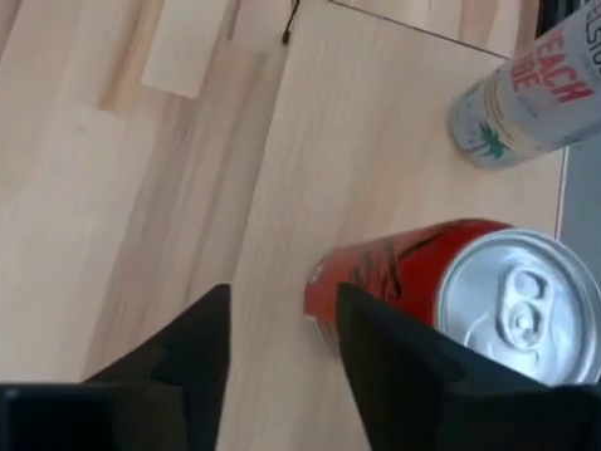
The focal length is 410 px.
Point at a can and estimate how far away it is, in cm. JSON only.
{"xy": [572, 88], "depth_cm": 18.2}
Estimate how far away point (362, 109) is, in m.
0.259
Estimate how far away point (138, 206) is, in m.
0.273
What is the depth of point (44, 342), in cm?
25.2
